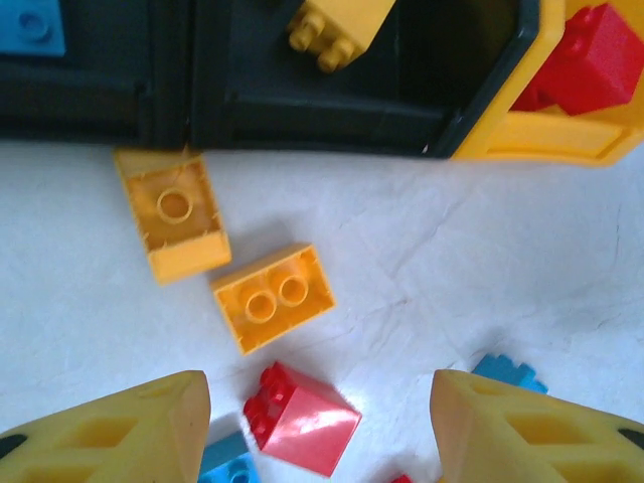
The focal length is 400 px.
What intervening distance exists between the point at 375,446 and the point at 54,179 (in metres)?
0.209

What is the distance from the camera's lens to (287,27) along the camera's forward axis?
183 millimetres

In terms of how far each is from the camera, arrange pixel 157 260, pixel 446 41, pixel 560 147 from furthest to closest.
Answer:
1. pixel 560 147
2. pixel 446 41
3. pixel 157 260

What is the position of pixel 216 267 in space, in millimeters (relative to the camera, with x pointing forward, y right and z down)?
(184, -46, 11)

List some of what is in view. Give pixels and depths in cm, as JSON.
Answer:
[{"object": "blue brick", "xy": [30, 24], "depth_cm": 13.3}]

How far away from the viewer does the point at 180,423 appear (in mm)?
75

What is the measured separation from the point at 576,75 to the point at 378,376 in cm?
18.6

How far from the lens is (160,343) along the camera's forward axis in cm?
17.7

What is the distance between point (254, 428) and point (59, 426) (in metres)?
0.117

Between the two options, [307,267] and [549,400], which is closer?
[549,400]

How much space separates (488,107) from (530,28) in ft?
0.110

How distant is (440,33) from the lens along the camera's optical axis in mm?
180

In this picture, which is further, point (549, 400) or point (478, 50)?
point (478, 50)

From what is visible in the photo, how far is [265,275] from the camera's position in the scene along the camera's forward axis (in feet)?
0.583

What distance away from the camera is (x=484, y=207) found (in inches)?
9.41

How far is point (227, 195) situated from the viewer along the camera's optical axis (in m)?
0.183

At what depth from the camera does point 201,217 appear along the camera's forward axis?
16.0cm

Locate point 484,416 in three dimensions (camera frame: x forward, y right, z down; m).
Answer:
(0.067, 0.029, 0.030)
